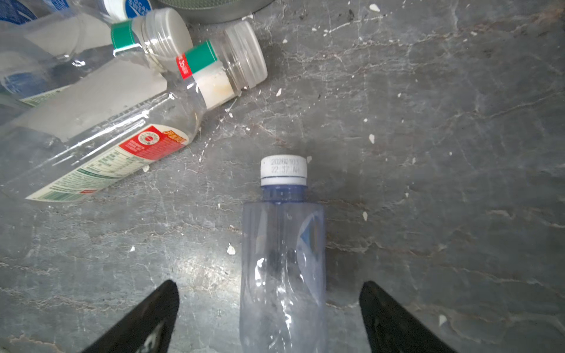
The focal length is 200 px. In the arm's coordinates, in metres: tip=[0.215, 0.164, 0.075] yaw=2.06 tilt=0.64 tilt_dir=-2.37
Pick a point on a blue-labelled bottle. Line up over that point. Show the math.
Blue-labelled bottle: at (283, 246)
Where the gripper would land: (273, 277)
Error right in the picture ≈ 0.006 m
Error up in the picture ≈ 0.015 m
Picture right, in the arm's axes = (cos(yaw), sin(yaw)) = (cos(2.06), sin(2.06)) = (-0.470, 0.883)
Picture up, in the arm's axes = (-sin(yaw), cos(yaw)) = (-0.883, -0.470)
Move = error right × picture right + error up × picture up = 0.006 × (-0.470, 0.883) + 0.015 × (-0.883, -0.470) = (-0.016, -0.002) m
Target = tip + move = (0.215, 0.164) + (-0.016, -0.002) = (0.199, 0.162) m
Distance to move = √((-0.016)² + (-0.002)²) = 0.016 m
Lined up to begin with (within 0.02 m)? 0.016 < 0.02, so yes
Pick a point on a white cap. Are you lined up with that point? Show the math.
White cap: at (283, 168)
Where the gripper would land: (273, 277)
Error right in the picture ≈ 0.005 m
Error up in the picture ≈ 0.058 m
Picture right, in the arm's axes = (cos(yaw), sin(yaw)) = (cos(2.06), sin(2.06)) = (-0.470, 0.883)
Picture up, in the arm's axes = (-sin(yaw), cos(yaw)) = (-0.883, -0.470)
Move = error right × picture right + error up × picture up = 0.005 × (-0.470, 0.883) + 0.058 × (-0.883, -0.470) = (-0.054, -0.023) m
Target = tip + move = (0.215, 0.164) + (-0.054, -0.023) = (0.161, 0.141) m
Distance to move = √((-0.054)² + (-0.023)²) = 0.059 m
Lined up (within 0.02 m)? 0.059 ≥ 0.02, so no
